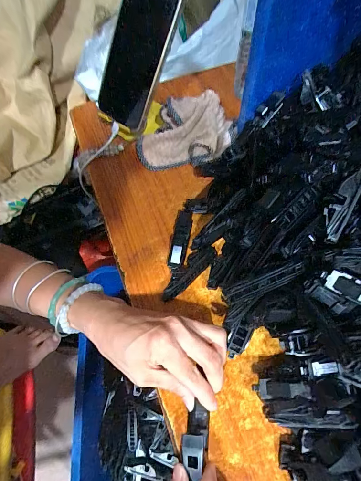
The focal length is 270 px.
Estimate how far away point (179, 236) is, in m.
0.318
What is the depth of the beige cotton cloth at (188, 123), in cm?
38.3
